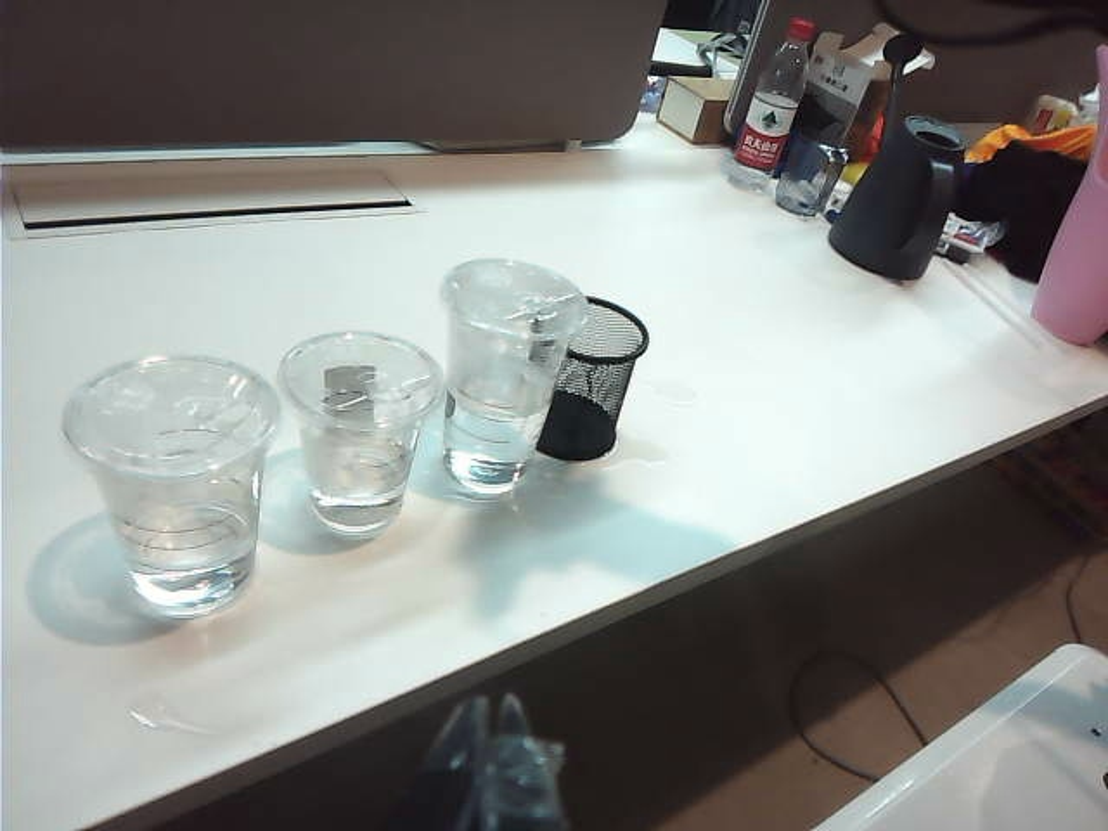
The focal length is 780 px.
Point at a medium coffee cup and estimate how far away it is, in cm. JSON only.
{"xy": [172, 478], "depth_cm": 36.7}
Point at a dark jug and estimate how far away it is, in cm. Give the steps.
Position in the image: (901, 199)
Edge pixels: (869, 270), (935, 120)
Size in pixels = √((935 - 869)² + (270 - 120)²) = 164 px
Actual size ≈ 20.4 cm
Distance = focal length × actual size / size in pixels = 780 × 20.4 / 164 = 97.0 cm
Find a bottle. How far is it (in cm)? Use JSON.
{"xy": [766, 120], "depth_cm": 116.1}
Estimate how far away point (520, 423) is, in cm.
53.5
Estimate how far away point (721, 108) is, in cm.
132.6
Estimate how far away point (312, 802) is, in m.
1.10
